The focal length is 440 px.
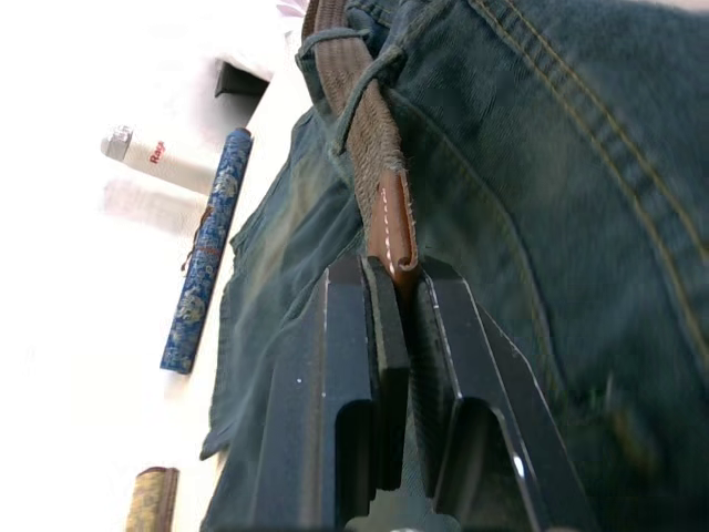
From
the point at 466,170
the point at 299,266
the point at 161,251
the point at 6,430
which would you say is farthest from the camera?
the point at 161,251

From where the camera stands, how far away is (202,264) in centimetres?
62.3

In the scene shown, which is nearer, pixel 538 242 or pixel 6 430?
pixel 538 242

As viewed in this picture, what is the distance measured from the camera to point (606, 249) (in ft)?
0.307

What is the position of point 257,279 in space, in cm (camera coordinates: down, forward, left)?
(1.6, 41.7, 9.1)

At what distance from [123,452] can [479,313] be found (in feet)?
1.978

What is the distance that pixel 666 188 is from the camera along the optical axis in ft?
0.279

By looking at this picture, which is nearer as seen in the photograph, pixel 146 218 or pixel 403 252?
pixel 403 252

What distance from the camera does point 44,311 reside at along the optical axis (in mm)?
578

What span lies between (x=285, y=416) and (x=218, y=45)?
89.1 cm

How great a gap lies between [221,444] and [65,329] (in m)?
0.361

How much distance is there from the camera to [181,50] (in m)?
0.952

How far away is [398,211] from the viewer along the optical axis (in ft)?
0.279

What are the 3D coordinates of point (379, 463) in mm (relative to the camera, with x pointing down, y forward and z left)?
(32, 68, -4)

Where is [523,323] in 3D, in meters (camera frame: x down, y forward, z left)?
(0.015, 0.107, -0.042)

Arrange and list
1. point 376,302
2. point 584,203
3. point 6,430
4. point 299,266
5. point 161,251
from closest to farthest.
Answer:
point 376,302, point 584,203, point 299,266, point 6,430, point 161,251

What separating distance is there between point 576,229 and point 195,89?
97.4 cm

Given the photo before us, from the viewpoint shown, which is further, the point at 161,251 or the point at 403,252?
the point at 161,251

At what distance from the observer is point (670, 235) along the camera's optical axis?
0.082 m

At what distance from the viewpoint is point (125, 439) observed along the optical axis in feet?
1.784

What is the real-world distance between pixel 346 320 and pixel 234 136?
27.68 inches

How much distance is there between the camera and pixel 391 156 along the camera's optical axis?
99 mm

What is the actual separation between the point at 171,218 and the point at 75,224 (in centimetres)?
14.3
